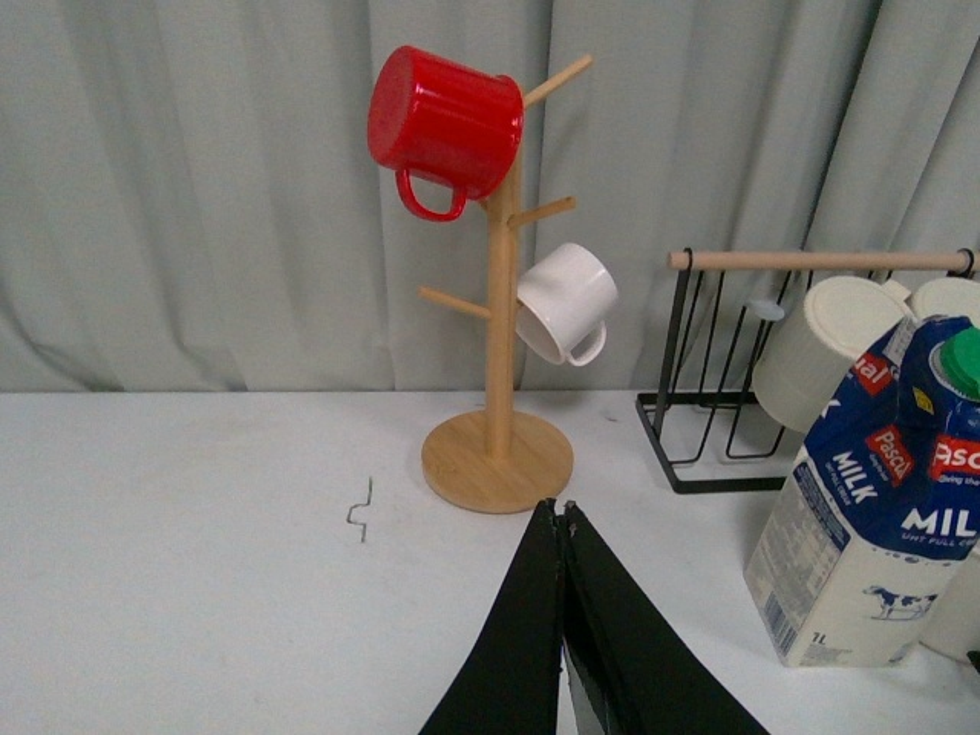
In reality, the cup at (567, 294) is 8.7 cm wide.
